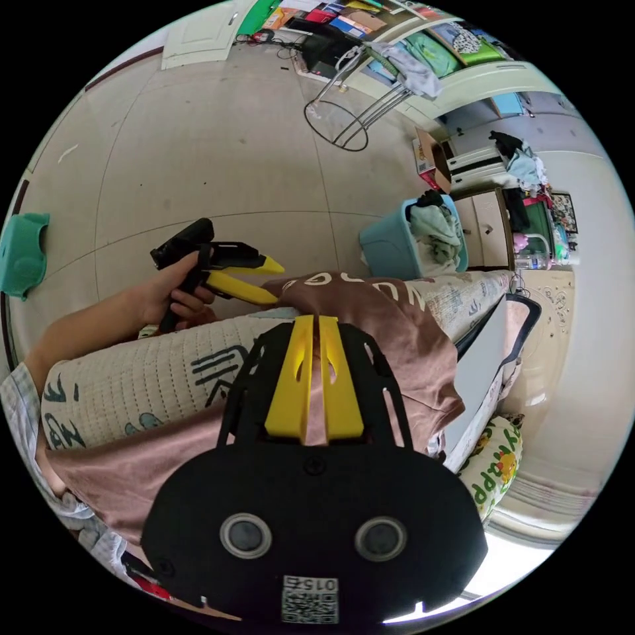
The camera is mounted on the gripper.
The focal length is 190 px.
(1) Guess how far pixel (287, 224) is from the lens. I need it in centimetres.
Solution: 74.1 centimetres
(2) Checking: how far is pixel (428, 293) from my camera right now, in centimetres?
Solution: 38.2 centimetres
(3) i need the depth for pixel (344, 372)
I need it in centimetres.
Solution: 8.0 centimetres
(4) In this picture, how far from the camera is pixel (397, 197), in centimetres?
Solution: 98.8 centimetres
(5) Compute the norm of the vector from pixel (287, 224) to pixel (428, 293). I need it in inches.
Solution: 24.8 inches
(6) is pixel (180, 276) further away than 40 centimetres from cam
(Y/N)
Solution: N
